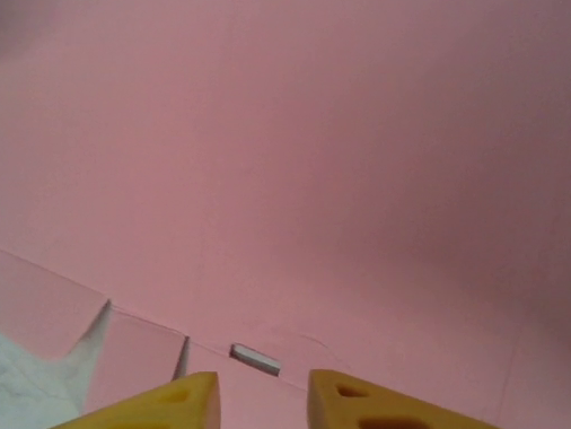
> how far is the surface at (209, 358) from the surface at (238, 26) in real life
About 11.7 cm.
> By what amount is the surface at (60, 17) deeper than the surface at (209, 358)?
About 3.2 cm.
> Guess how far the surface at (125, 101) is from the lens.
About 17.4 cm.
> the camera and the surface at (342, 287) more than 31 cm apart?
Nope.
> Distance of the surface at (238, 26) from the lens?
About 15.0 cm.
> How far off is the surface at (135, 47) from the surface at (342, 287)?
About 12.1 cm.
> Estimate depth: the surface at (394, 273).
About 12.8 cm.
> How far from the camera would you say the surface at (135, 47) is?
About 17.1 cm.
